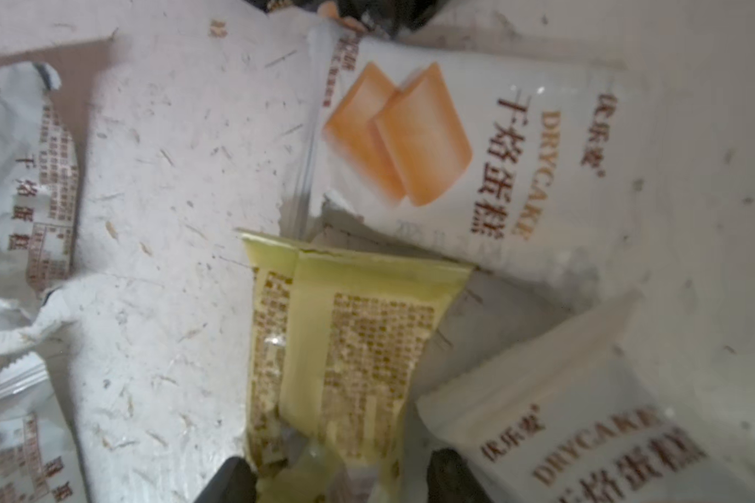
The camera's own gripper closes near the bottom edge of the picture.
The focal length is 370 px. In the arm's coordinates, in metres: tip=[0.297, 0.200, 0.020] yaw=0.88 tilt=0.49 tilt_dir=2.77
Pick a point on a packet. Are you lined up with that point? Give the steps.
Packet: pixel (347, 357)
Spot straight below the gripper: (335, 479)
Error right in the image ≈ 0.004 m
Error up in the image ≈ 0.031 m
Image right, in the arm's axes = (cos(yaw), sin(yaw)) = (cos(0.88), sin(0.88)) = (0.637, 0.771)
Image up, in the arm's axes = (-sin(yaw), cos(yaw)) = (-0.771, 0.637)
Move = error right · image right + error up · image up = 0.004 · (0.637, 0.771) + 0.031 · (-0.771, 0.637) = (-0.021, 0.023) m
Goal = tip + move = (0.297, 0.200) + (-0.021, 0.023) = (0.276, 0.223) m
Length of the move = √((-0.021)² + 0.023²) = 0.031 m
Lined up (within 0.02 m)? 0.031 ≥ 0.02, so no
